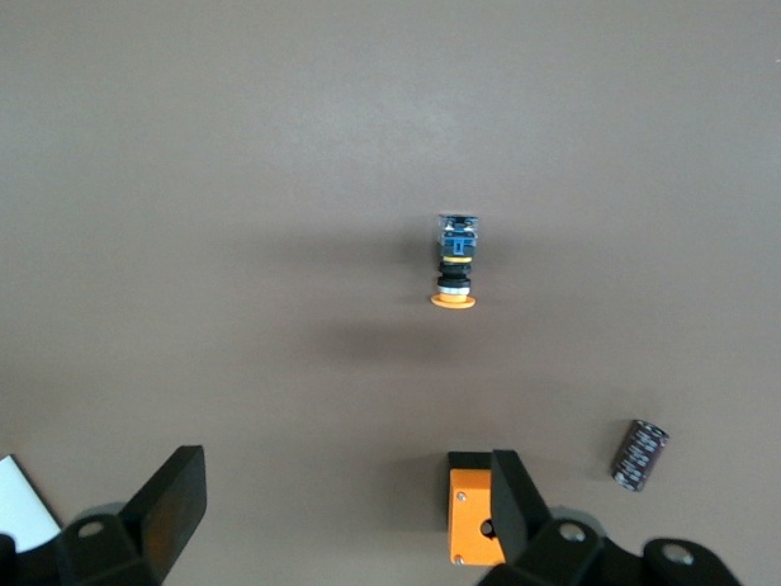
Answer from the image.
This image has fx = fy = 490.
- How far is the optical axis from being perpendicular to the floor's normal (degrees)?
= 77
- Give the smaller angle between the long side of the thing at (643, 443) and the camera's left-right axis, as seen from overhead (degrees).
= 71
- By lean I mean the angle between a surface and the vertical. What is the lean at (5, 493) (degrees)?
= 3
